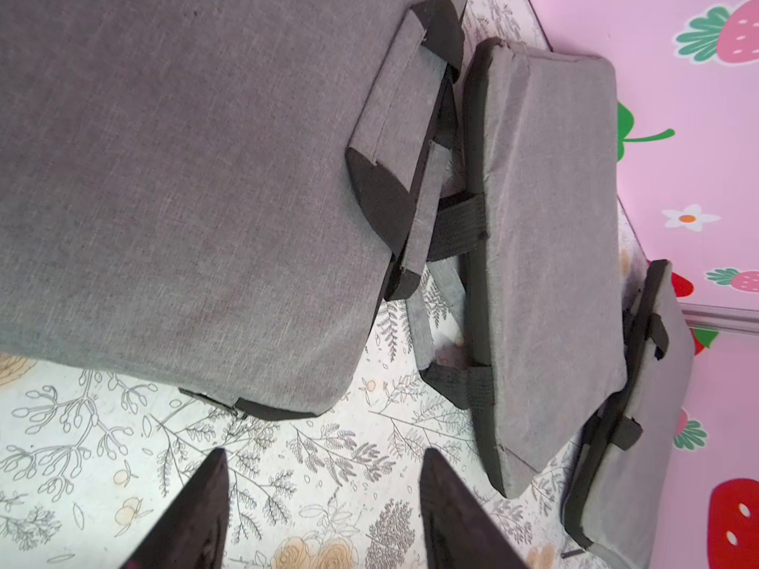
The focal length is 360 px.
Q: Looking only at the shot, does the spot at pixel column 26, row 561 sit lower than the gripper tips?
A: yes
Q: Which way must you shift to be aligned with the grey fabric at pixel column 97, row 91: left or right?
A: left
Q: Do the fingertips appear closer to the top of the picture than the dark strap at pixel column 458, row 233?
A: no
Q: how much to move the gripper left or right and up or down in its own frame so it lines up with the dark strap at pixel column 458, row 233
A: right 10.3cm, then down 2.8cm
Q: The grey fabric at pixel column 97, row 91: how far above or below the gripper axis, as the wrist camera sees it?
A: up 7.7cm
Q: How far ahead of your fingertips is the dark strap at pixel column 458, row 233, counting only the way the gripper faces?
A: 20.2cm
